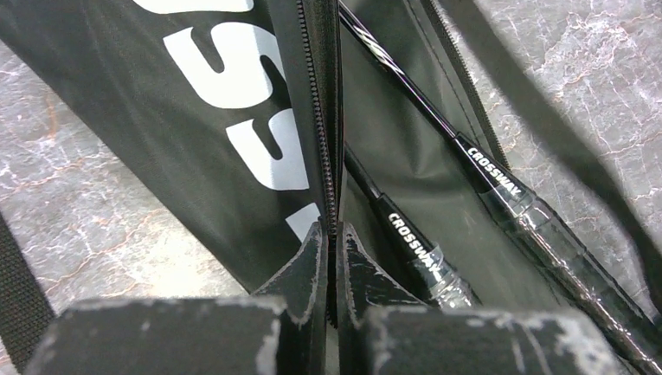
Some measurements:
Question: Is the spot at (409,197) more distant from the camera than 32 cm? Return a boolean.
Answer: false

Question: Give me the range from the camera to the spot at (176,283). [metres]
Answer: 0.173 m

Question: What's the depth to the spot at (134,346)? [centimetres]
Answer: 3.2 cm

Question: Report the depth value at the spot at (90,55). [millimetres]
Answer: 165 mm

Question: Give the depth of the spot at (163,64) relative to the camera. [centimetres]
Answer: 17.1 cm

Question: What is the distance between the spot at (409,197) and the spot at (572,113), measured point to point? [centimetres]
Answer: 12.0 cm

